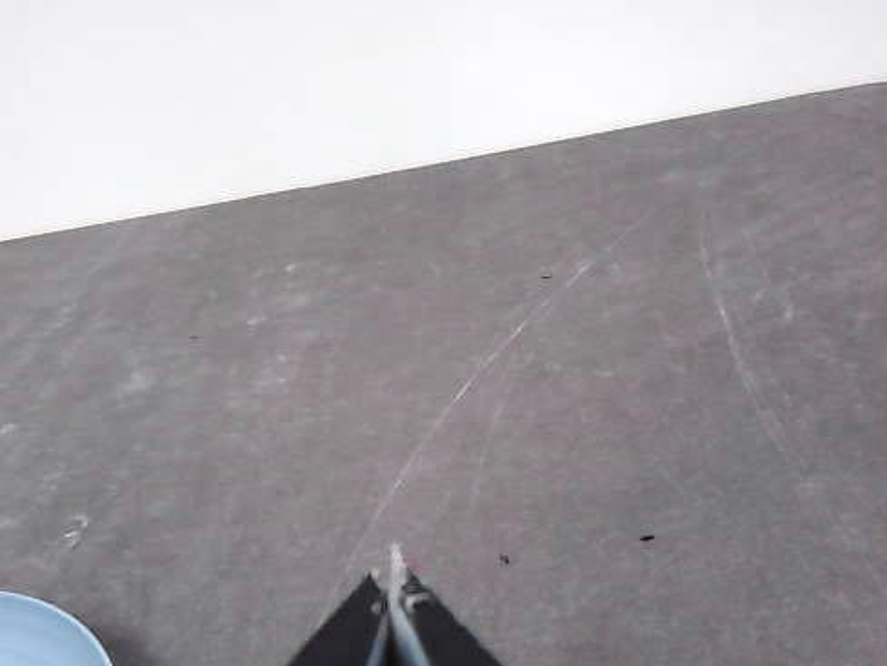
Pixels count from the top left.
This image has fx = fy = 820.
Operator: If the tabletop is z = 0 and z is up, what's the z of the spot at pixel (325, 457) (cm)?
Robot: 0.0 cm
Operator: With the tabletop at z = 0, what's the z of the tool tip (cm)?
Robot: 11.9 cm
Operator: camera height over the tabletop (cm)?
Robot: 21.3 cm
